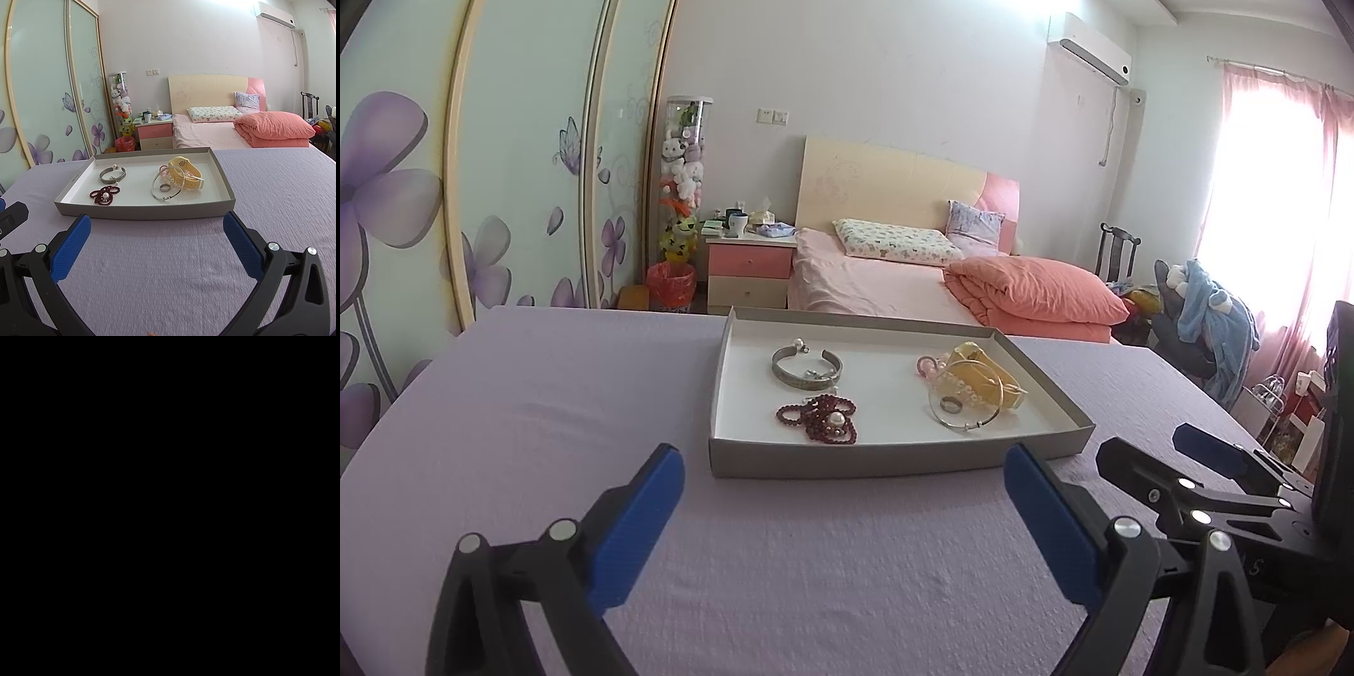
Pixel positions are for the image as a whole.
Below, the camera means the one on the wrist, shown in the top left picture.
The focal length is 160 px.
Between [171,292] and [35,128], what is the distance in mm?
1147

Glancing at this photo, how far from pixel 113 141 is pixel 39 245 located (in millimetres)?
2364

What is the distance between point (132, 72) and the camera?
188.3 cm

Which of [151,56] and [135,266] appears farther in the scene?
[151,56]

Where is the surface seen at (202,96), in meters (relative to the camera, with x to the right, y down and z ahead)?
(0.482, -0.977, 2.005)

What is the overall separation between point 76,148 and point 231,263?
1.492 metres

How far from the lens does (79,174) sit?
344 mm

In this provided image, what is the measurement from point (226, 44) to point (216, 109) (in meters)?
1.069

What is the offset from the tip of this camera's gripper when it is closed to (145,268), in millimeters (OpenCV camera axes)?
(-19, 93, 46)

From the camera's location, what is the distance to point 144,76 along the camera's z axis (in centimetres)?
192.4

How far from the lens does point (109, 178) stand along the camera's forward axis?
36.0 centimetres

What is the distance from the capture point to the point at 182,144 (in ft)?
4.272

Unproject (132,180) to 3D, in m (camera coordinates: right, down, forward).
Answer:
(-0.079, 0.028, 0.354)

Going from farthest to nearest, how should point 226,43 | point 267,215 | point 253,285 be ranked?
point 226,43 → point 267,215 → point 253,285

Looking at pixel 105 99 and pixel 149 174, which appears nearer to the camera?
pixel 149 174

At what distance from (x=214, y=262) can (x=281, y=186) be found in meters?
0.232

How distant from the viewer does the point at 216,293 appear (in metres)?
0.136

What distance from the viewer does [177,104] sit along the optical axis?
2055 millimetres

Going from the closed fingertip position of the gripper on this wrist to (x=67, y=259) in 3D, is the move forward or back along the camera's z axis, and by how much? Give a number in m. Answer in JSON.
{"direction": "back", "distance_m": 0.064}

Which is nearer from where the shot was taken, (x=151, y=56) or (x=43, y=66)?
(x=43, y=66)

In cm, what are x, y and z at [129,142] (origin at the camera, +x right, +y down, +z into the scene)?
(-47.2, -32.4, 192.9)

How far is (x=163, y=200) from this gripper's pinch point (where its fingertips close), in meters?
0.161

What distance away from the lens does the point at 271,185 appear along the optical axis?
0.961 feet

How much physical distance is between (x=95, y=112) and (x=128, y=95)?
1.764 ft

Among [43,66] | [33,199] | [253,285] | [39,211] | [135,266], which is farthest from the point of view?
[43,66]

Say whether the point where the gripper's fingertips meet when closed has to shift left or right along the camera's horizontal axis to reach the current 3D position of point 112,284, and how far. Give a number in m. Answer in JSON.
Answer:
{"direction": "left", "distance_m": 0.060}

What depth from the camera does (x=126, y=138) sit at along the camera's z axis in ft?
6.802
